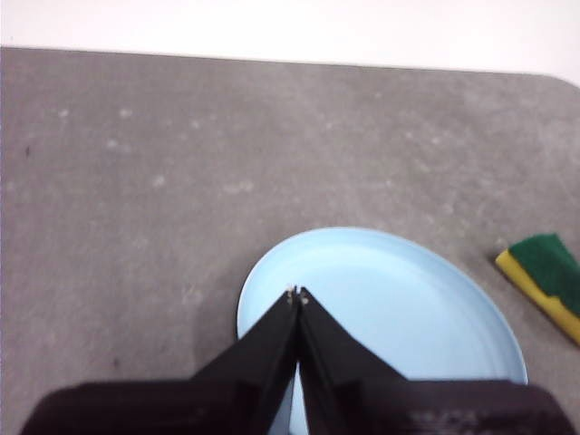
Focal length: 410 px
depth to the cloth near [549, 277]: 0.365 meters
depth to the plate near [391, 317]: 0.320 meters
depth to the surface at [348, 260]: 0.355 meters
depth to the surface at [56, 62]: 0.558 meters
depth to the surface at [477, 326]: 0.322 meters
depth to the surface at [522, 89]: 0.869 meters
